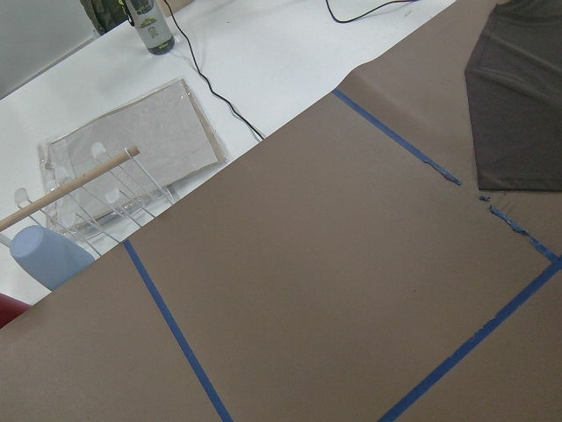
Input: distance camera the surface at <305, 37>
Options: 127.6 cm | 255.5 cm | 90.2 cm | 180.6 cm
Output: 90.2 cm
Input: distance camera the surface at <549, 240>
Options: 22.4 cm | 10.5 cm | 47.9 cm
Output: 47.9 cm
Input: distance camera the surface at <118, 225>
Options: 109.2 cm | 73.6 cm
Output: 73.6 cm
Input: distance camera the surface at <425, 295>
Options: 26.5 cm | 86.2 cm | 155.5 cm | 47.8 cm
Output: 47.8 cm
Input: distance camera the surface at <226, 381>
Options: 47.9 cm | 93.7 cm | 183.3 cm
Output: 47.9 cm
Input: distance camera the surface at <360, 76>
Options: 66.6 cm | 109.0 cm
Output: 66.6 cm
